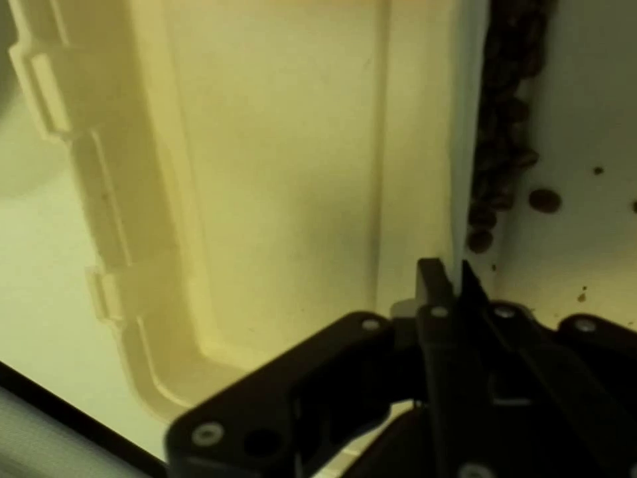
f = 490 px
(1) Distance from point <51, 323> to point <266, 129> (cm)? Just the number.
Solution: 16.4
(2) which is nearer, point <266, 129> or point <194, 240>
Solution: point <266, 129>
(3) Looking at this photo, what's the depth of point <97, 183> (cm)? Just the number.
Solution: 18.2
